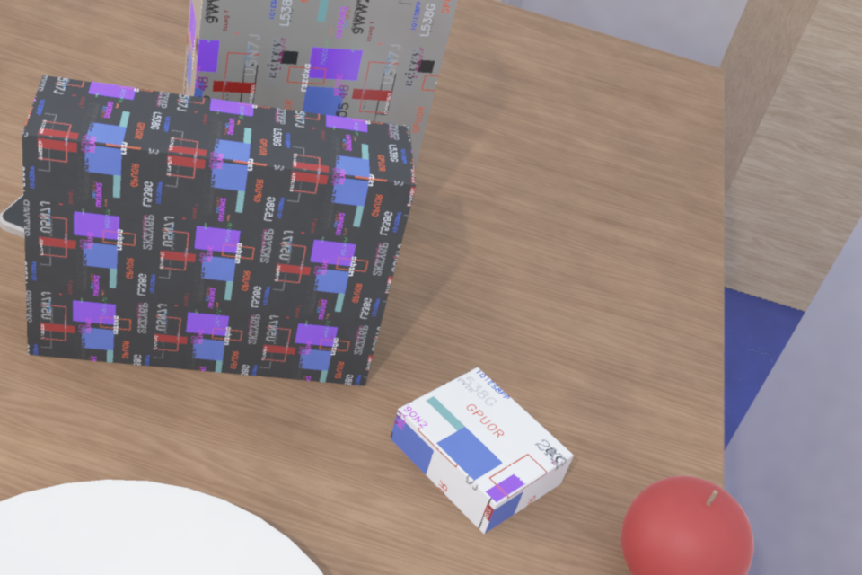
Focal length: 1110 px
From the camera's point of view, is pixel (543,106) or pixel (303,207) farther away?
Pixel (543,106)
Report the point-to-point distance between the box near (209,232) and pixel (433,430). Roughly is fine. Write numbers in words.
One hundred seventy-four millimetres
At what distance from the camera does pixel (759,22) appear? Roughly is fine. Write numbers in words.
Two thousand one hundred fifty-seven millimetres
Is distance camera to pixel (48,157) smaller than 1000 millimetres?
Yes
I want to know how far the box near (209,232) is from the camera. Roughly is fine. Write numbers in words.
Six hundred seventeen millimetres
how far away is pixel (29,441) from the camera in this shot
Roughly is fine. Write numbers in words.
Six hundred twenty-one millimetres
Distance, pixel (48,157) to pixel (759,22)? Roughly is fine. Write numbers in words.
One thousand eight hundred forty-four millimetres
